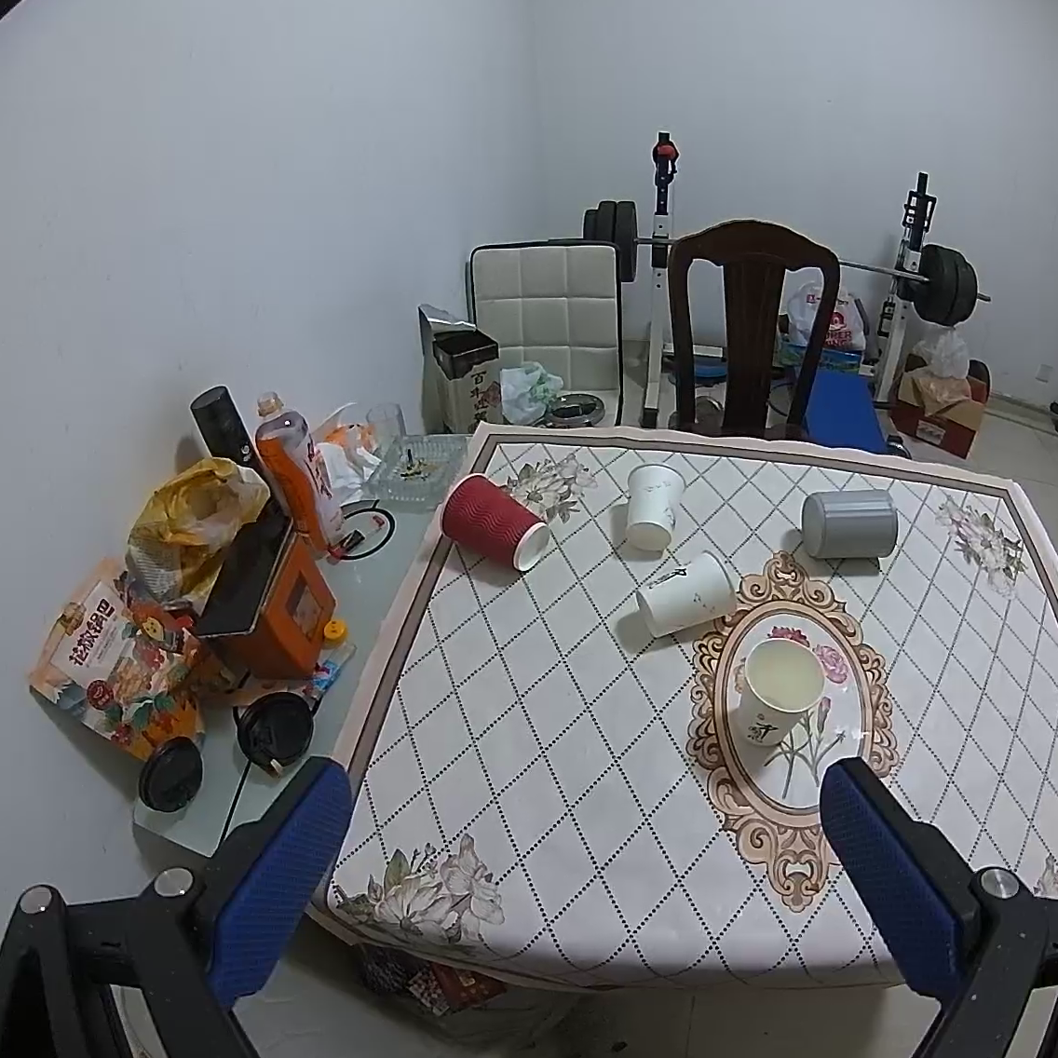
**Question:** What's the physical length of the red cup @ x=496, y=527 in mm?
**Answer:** 114 millimeters

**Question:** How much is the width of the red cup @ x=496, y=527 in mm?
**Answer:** 66 millimeters

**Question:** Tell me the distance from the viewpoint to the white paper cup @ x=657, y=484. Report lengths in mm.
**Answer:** 597 millimeters

